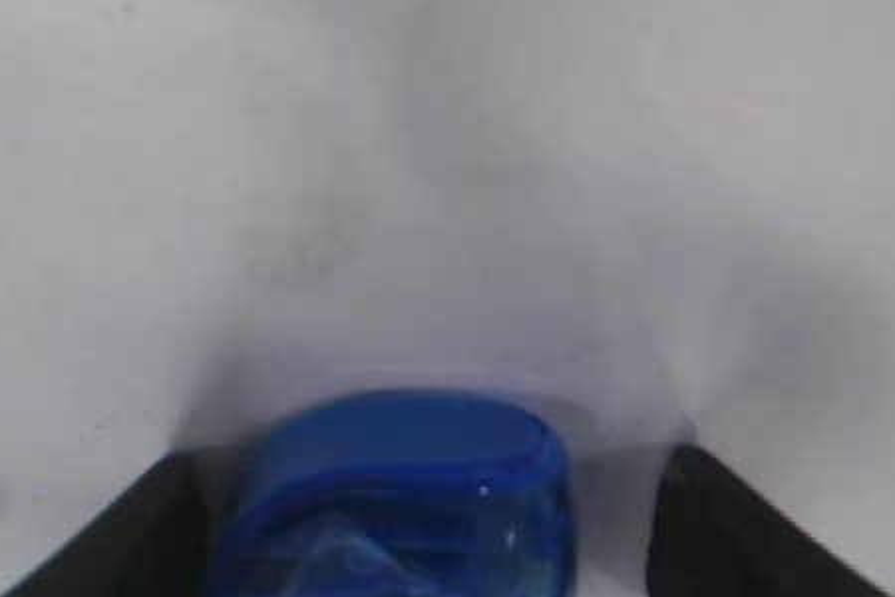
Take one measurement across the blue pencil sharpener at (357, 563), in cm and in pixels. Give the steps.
True size ≈ 3.9 cm
Edge pixels: (216, 553), (573, 580)
Size in pixels = √((573 - 216)² + (580 - 553)²) = 358 px
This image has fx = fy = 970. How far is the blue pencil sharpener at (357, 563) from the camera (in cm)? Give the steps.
Depth = focal length · true size / size in pixels = 970 · 3.9 / 358 = 10.6 cm
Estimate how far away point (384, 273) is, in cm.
11.0
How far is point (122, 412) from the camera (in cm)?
11.6
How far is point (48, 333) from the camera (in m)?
0.11
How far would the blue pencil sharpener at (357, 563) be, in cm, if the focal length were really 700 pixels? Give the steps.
Depth = focal length · true size / size in pixels = 700 · 3.9 / 358 = 7.6 cm
